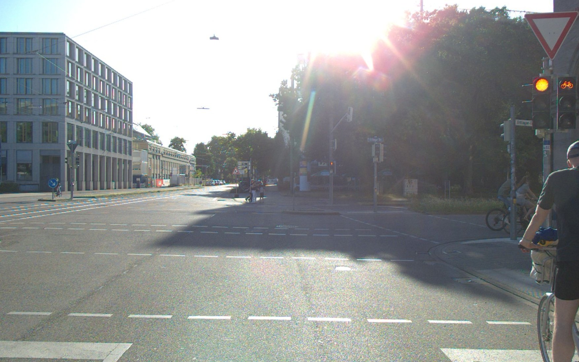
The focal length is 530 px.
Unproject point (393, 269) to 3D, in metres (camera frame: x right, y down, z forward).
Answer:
(1.94, 1.58, 9.94)

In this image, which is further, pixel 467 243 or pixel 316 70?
pixel 316 70

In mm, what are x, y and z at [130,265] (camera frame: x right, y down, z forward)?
(-2891, 1472, 9693)

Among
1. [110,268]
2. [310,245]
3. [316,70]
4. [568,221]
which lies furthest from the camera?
[316,70]

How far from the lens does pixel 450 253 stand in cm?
1215

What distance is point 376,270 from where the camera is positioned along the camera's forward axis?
993cm

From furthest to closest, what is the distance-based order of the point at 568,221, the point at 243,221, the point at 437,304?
the point at 243,221
the point at 437,304
the point at 568,221

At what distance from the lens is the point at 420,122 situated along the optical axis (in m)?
42.4

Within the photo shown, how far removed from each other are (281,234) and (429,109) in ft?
96.4

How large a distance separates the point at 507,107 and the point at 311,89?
18054 millimetres

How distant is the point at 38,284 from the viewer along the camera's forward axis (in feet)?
25.9

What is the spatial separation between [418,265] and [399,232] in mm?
6655

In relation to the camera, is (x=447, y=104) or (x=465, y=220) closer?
(x=465, y=220)

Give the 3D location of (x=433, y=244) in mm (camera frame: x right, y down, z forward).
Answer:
(3839, 1604, 14145)

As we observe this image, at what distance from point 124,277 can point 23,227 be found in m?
9.79

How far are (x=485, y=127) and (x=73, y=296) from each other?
136 feet

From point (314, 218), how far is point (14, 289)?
51.0ft

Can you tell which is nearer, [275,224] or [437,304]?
[437,304]

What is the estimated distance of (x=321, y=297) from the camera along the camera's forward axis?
7.45 metres

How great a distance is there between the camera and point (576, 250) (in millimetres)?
3598

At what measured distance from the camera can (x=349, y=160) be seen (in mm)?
47216

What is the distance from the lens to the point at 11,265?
949 cm

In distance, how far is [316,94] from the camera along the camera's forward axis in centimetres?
4771
